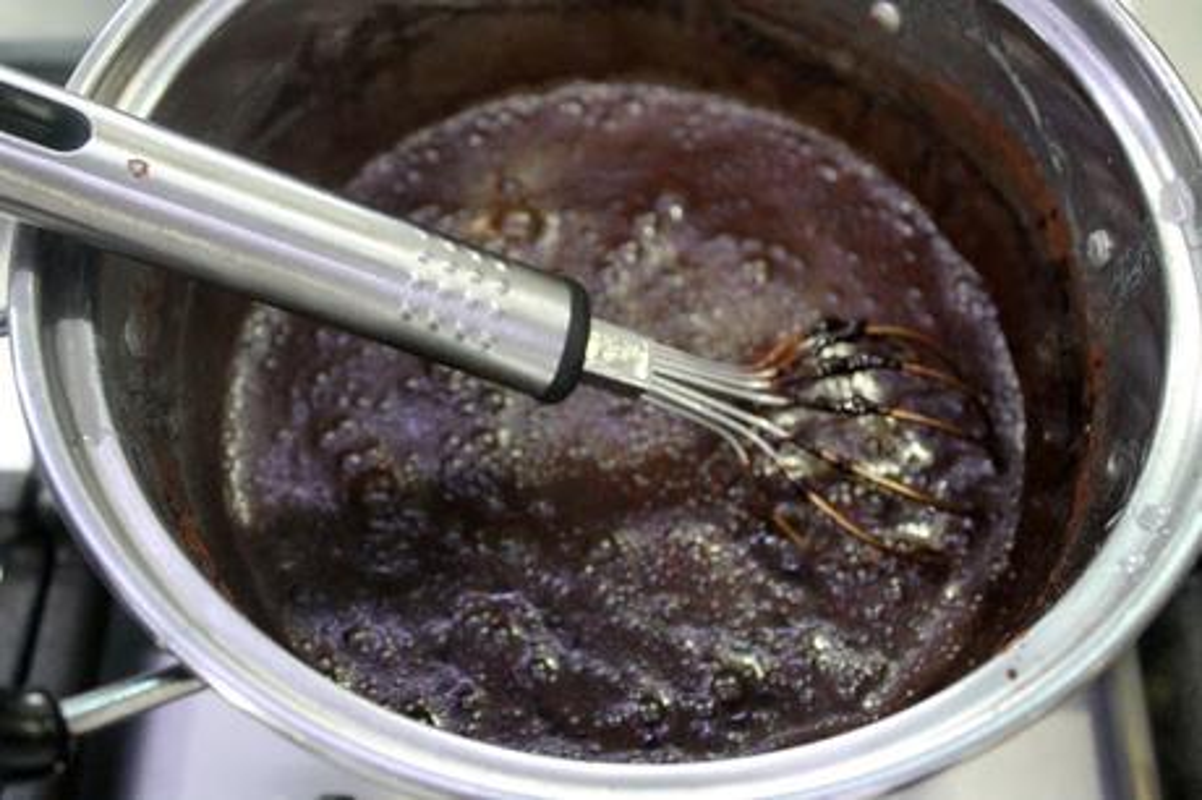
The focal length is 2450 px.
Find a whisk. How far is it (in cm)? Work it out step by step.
Location: (790, 393)
Opposite edges: (591, 356), (994, 456)
Span in the image = √((994 - 591)² + (456 - 356)²) = 415 px
Real span ≈ 10.5 cm
Depth = focal length · real span / span in the image = 2450 · 10.5 / 415 = 62.0 cm
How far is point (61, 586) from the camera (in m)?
0.607
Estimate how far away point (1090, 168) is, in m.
0.591
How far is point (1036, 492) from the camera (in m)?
0.615
